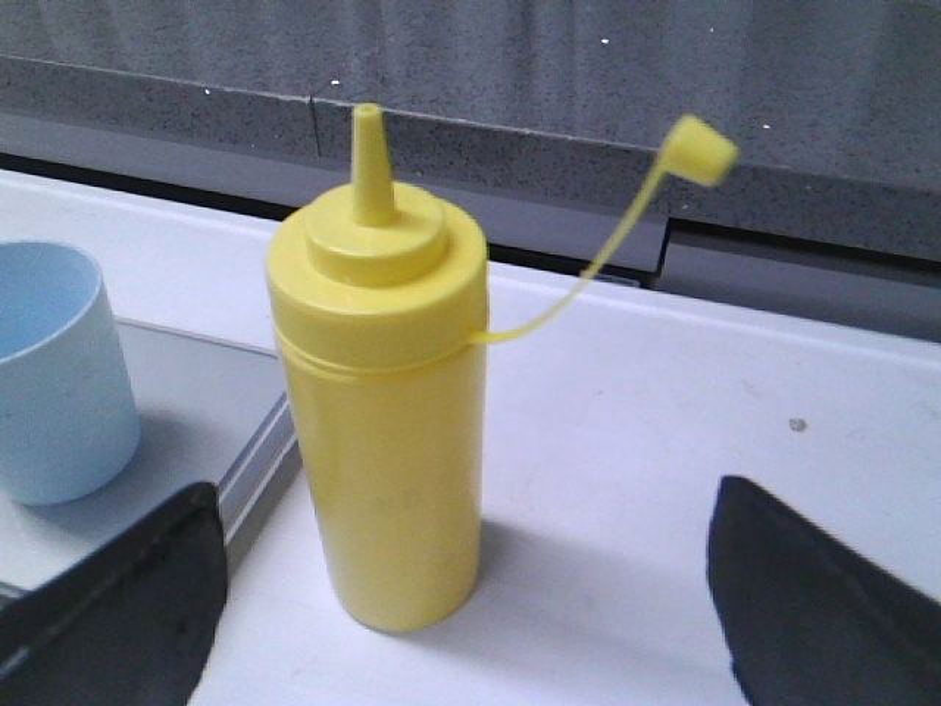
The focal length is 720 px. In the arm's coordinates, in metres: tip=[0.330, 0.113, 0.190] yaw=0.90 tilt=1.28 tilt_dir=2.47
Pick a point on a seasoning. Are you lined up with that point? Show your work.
Seasoning: at (380, 427)
Going straight down, the gripper lands: below the image
Gap right in the image ≈ -0.028 m
Gap up in the image ≈ 0.067 m
Image right, in the arm's axes = (cos(yaw), sin(yaw)) = (cos(0.90), sin(0.90)) = (0.622, 0.783)
Image up, in the arm's axes = (-sin(yaw), cos(yaw)) = (-0.783, 0.622)
Move = gap right * image right + gap up * image up = -0.028 * (0.622, 0.783) + 0.067 * (-0.783, 0.622) = (-0.070, 0.020) m
Goal = tip + move = (0.330, 0.113) + (-0.070, 0.020) = (0.260, 0.133) m
Distance to move = sqrt((-0.070)^2 + 0.020^2) = 0.073 m
Lined up (within 0.02 m)? 0.073 >= 0.02, so no
